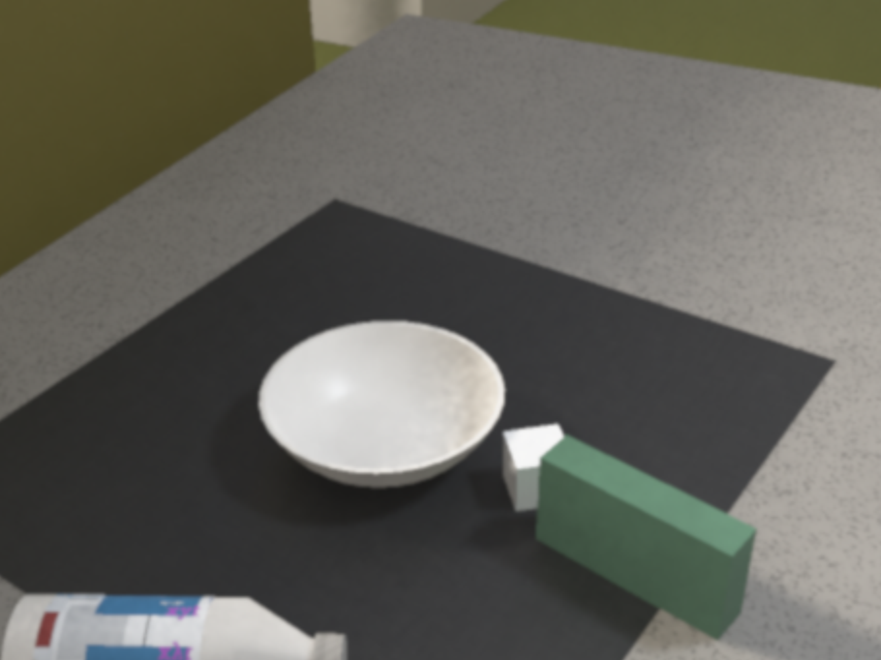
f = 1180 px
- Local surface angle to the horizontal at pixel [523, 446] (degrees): 0
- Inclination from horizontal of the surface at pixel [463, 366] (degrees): 59
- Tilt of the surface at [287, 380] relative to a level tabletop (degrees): 61
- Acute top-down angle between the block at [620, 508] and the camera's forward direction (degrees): 49
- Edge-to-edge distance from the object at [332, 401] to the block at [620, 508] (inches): 2
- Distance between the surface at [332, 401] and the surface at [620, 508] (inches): 9
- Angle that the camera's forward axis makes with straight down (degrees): 55
